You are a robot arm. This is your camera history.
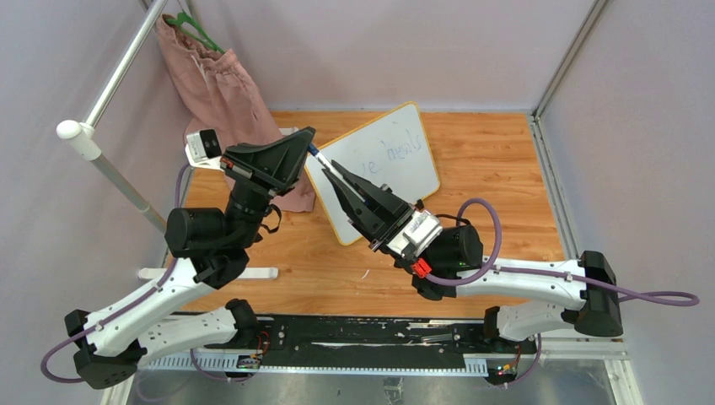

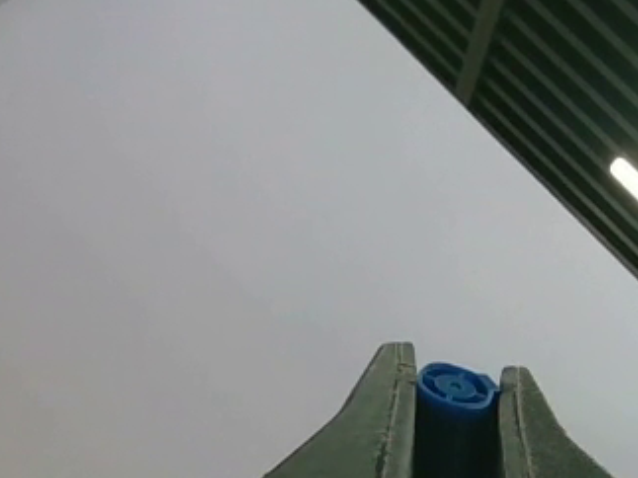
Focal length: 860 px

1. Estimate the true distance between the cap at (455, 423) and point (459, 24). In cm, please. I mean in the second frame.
282.6cm
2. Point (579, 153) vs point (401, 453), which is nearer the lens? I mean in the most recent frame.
point (401, 453)
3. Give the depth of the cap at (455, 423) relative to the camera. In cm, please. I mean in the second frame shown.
11.5cm
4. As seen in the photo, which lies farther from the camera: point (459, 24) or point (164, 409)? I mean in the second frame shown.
point (459, 24)
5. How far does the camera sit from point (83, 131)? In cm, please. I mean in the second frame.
90.0cm
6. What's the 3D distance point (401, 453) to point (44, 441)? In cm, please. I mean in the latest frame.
78.1cm
